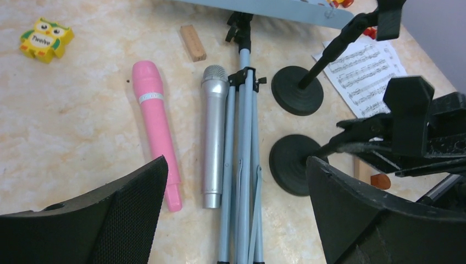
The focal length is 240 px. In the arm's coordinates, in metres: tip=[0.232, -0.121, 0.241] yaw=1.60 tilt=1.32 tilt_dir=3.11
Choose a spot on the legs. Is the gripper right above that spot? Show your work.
Legs: pixel (242, 154)
Where the gripper would land: (200, 209)
Offset right in the picture ≈ 0.051 m
Offset up in the picture ≈ 0.073 m
Picture right, in the arm's axes = (cos(yaw), sin(yaw)) = (cos(1.60), sin(1.60)) = (-0.029, 1.000)
Picture up, in the arm's axes = (-sin(yaw), cos(yaw)) = (-1.000, -0.029)
Move = offset right × picture right + offset up × picture up = 0.051 × (-0.029, 1.000) + 0.073 × (-1.000, -0.029) = (-0.074, 0.049) m
Goal = tip + move = (0.232, -0.121) + (-0.074, 0.049) = (0.158, -0.072) m
Length of the move = √((-0.074)² + 0.049²) = 0.089 m
Lined up (within 0.02 m)? 0.089 ≥ 0.02, so no
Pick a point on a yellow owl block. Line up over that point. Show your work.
Yellow owl block: pixel (46, 37)
Where the gripper would land: (200, 209)
Offset right in the picture ≈ -0.262 m
Offset up in the picture ≈ 0.244 m
Picture right, in the arm's axes = (cos(yaw), sin(yaw)) = (cos(1.60), sin(1.60)) = (-0.029, 1.000)
Picture up, in the arm's axes = (-sin(yaw), cos(yaw)) = (-1.000, -0.029)
Move = offset right × picture right + offset up × picture up = -0.262 × (-0.029, 1.000) + 0.244 × (-1.000, -0.029) = (-0.236, -0.269) m
Goal = tip + move = (0.232, -0.121) + (-0.236, -0.269) = (-0.004, -0.390) m
Length of the move = √((-0.236)² + (-0.269)²) = 0.358 m
Already lined up (within 0.02 m)? 0.358 ≥ 0.02, so no
